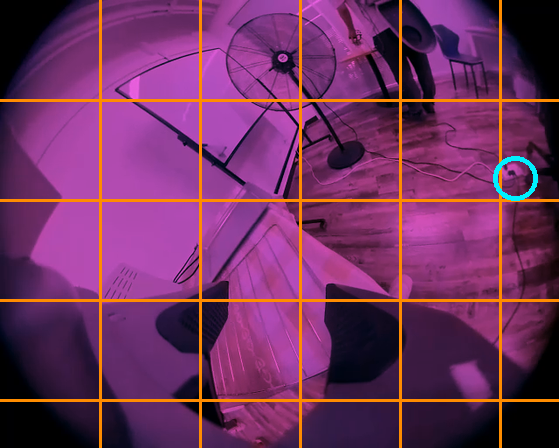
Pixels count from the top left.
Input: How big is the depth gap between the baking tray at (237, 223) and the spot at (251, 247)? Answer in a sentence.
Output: Depth difference is 4.0 in.
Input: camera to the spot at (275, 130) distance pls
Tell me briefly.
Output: Roughly 60.7 in.
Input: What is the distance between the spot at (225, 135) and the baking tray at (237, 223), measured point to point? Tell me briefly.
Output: Around 28.2 in.
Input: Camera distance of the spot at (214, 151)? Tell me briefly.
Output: 27.0 in or so.
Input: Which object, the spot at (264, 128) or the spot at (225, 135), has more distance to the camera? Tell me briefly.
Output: Probably the spot at (264, 128).
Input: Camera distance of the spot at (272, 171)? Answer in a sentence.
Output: It's roughly 56.8 in from the lens.
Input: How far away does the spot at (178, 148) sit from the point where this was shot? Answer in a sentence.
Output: The camera is 30.4 in from the spot at (178, 148).
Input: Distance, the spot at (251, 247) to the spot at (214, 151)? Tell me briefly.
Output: roughly 27.8 in
